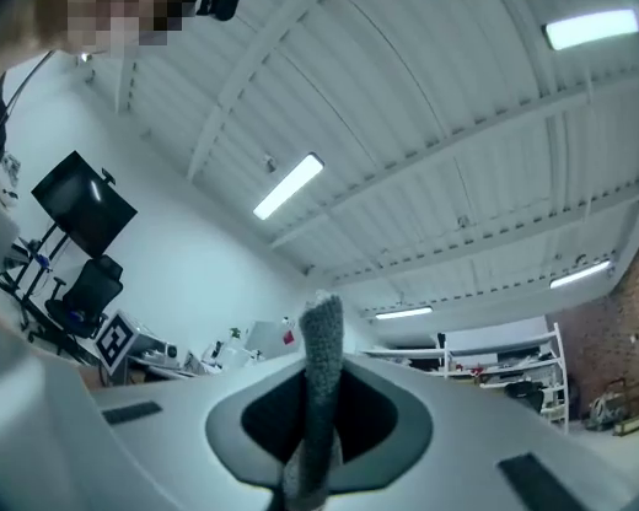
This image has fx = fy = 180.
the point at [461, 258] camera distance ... 85 in
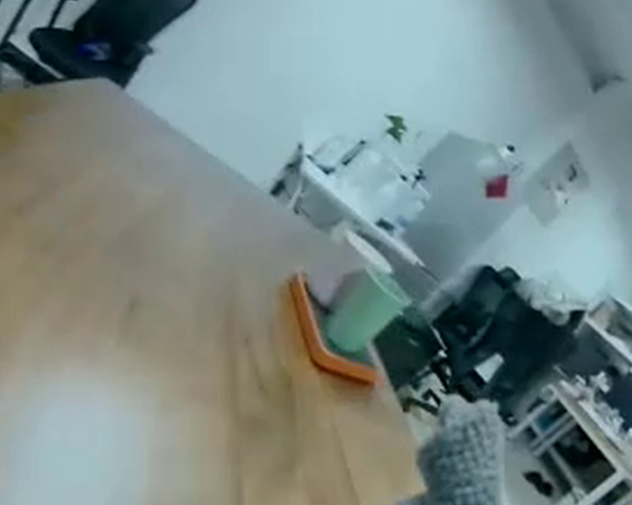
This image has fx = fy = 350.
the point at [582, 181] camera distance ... 99 in
